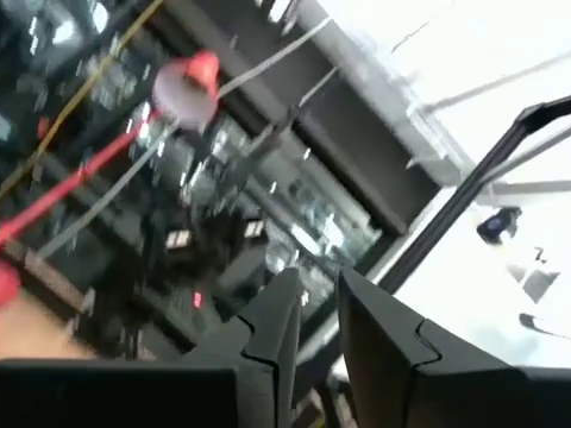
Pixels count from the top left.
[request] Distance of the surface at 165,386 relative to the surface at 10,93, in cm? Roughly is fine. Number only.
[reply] 303
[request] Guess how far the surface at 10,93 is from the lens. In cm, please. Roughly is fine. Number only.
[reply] 240
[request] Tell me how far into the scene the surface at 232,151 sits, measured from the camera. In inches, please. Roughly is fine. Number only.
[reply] 133
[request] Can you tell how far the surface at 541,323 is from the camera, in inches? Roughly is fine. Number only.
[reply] 114
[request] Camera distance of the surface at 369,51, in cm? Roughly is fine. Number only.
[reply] 316
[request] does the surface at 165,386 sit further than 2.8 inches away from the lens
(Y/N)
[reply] N.
